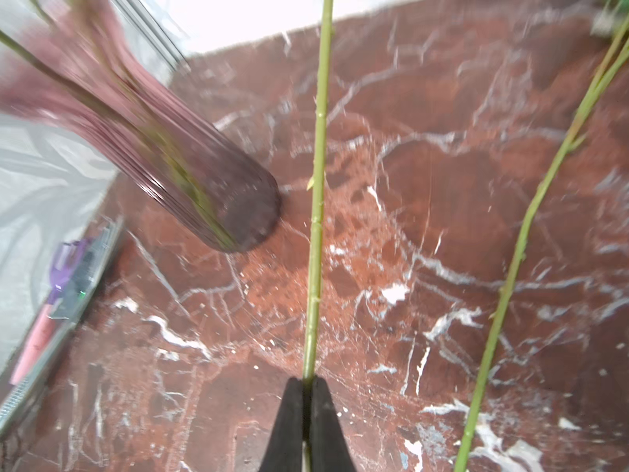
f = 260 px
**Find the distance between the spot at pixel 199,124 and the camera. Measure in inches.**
Depth: 8.4 in.

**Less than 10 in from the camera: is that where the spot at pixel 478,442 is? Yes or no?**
Yes.

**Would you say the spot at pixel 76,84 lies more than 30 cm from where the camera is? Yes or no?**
No.

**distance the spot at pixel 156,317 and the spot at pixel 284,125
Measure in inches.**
approx 11.2 in

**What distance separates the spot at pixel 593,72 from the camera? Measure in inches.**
Approximately 9.3 in.

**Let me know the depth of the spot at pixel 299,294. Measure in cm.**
The camera is 25.9 cm from the spot at pixel 299,294.

